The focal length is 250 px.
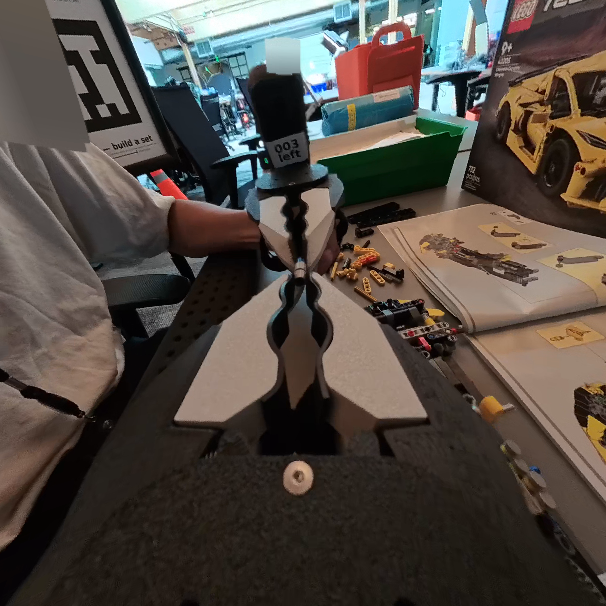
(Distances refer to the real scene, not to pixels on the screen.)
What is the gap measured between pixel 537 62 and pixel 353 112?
34.49 inches

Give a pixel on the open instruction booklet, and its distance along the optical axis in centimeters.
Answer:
(491, 262), 31.8 centimeters

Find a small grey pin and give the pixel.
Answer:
[299,272]

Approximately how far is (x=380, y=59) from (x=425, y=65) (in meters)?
4.82

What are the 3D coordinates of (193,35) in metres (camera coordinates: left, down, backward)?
(2.133, -5.186, -4.929)

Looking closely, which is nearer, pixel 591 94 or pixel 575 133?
pixel 591 94

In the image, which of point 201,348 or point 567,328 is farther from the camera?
point 567,328

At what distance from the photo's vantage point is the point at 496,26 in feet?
9.91

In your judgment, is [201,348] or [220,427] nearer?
[220,427]

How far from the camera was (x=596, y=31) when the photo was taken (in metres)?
0.27

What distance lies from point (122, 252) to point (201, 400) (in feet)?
1.38

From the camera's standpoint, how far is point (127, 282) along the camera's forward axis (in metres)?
0.49

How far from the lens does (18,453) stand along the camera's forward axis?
0.23 meters

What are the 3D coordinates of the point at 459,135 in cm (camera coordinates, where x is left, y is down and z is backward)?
(-28.5, -30.6, -46.5)

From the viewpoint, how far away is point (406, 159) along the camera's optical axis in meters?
0.48

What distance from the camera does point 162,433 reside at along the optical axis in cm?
6.1

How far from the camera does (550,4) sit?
0.30m

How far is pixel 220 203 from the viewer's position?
1.36 meters

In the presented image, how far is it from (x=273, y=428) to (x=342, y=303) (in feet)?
0.53
